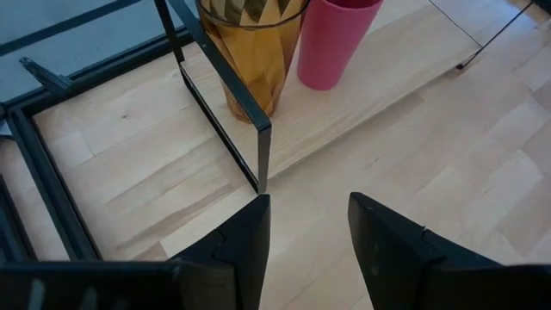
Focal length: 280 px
> To avoid crossing, the arm entering from the image's right edge should take which object, the red cup at (339, 18) or the amber tumbler at (251, 27)?
The red cup
> If a crop box centered on the amber tumbler at (251, 27) were slid until it was centered on the red cup at (339, 18), would it slide right or left?
Right
